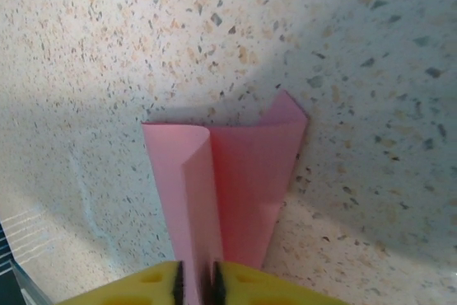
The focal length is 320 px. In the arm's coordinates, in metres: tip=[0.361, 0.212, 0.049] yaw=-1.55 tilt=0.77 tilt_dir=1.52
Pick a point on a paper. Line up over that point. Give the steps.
Paper: pixel (251, 179)
Where the gripper would land: (270, 222)
Gap right in the image ≈ -0.008 m
Gap up in the image ≈ 0.015 m
Image right, in the arm's axes = (cos(yaw), sin(yaw)) = (cos(-1.55), sin(-1.55)) = (0.021, -1.000)
Image up, in the arm's axes = (-sin(yaw), cos(yaw)) = (1.000, 0.021)
Move = gap right × image right + gap up × image up = -0.008 × (0.021, -1.000) + 0.015 × (1.000, 0.021) = (0.015, 0.008) m
Goal = tip + move = (0.361, 0.212) + (0.015, 0.008) = (0.376, 0.220) m
Length of the move = √(0.015² + 0.008²) = 0.017 m
Lined up before moving (within 0.02 m)? 0.017 < 0.02, so yes
